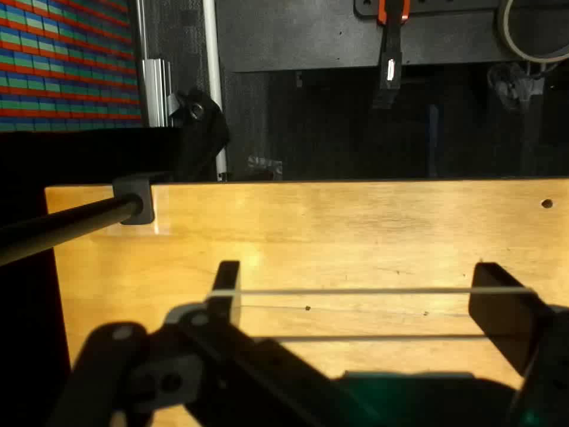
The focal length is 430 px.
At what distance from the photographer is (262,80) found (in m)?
1.218

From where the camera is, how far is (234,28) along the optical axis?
54.9 centimetres

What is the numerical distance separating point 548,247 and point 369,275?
17.4cm

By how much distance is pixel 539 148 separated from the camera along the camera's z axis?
1120 millimetres

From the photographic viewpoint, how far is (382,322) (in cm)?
47.9

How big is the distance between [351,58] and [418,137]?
69.6 cm

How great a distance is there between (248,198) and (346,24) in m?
0.244

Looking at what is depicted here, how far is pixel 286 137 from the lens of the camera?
1235 millimetres

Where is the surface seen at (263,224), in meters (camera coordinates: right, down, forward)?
(-0.023, 0.012, 0.475)

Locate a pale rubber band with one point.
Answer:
[357, 292]

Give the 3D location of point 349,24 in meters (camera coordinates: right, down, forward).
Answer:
(0.078, -0.225, 0.522)

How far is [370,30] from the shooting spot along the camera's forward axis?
51.9cm

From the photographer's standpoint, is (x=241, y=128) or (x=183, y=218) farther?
(x=241, y=128)

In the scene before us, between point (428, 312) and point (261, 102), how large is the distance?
2.948 feet

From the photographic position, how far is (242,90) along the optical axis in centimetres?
123.3

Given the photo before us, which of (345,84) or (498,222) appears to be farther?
(345,84)

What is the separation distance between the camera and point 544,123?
1104mm

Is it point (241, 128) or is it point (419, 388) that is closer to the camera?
point (419, 388)
